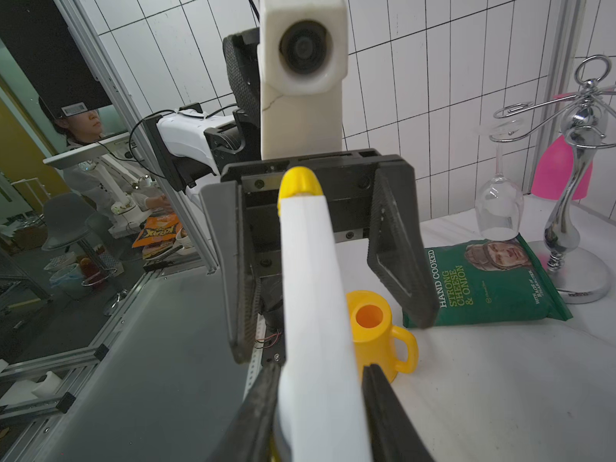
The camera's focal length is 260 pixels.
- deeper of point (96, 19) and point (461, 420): Point (96, 19)
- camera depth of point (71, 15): 557 mm
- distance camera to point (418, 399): 385 mm
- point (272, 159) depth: 158 mm
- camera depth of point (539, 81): 634 mm
